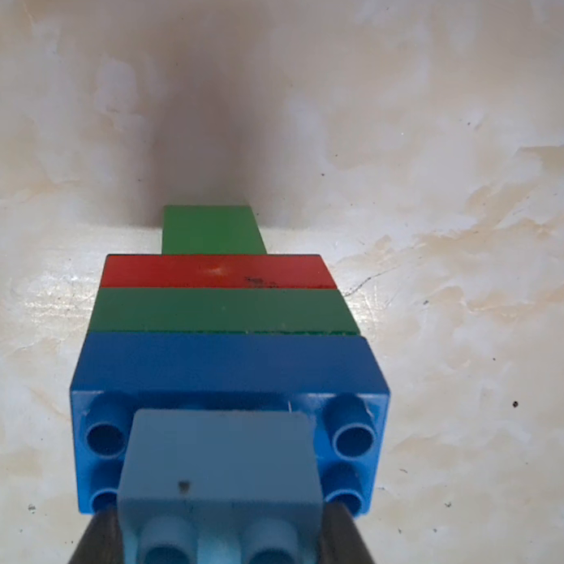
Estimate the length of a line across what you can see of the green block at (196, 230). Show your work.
Actual size ≈ 3.2 cm
Edges: (162, 230), (258, 230)
Size in the image = 258 - 162 = 96 px
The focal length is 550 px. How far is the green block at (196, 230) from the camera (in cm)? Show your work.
Depth = focal length · actual size / size in the image = 550 · 3.2 / 96 = 18.3 cm
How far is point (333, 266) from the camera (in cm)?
20.9
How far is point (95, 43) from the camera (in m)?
0.174
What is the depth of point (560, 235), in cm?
21.2
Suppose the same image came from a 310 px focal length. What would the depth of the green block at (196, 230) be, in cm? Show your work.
Depth = focal length · actual size / size in the image = 310 · 3.2 / 96 = 10.3 cm
